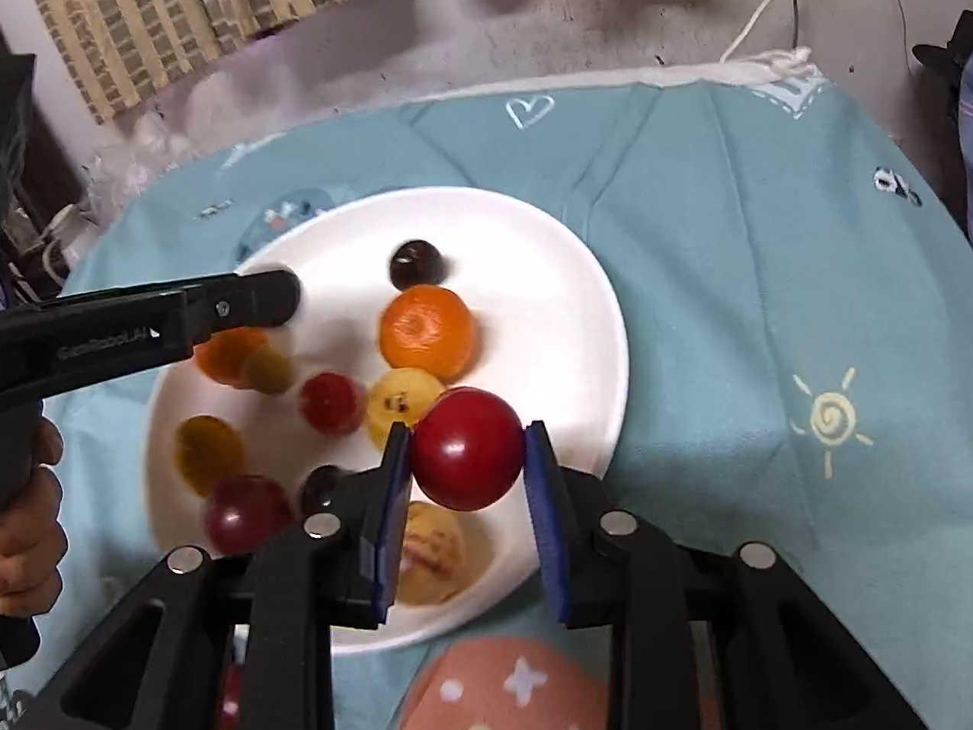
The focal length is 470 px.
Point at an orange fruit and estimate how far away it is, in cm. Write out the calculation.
Position in the image: (427, 327)
Opposite edges: (381, 316), (475, 344)
Span in the image = sqrt((475 - 381)^2 + (344 - 316)^2) = 98 px
True span: about 4.4 cm
Distance from the camera = focal length * true span / span in the image = 470 * 4.4 / 98 = 21.1 cm
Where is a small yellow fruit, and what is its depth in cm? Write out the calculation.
Position in the image: (401, 396)
Opposite edges: (368, 431), (427, 372)
Span in the image = sqrt((427 - 368)^2 + (431 - 372)^2) = 83 px
True span: about 3.4 cm
Distance from the camera = focal length * true span / span in the image = 470 * 3.4 / 83 = 19.3 cm
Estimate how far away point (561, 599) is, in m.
0.063
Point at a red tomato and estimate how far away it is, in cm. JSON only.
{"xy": [465, 451], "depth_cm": 10.9}
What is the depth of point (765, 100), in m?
0.285
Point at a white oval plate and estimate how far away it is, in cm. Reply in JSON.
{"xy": [554, 344], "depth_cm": 20.5}
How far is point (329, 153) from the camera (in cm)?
41.0
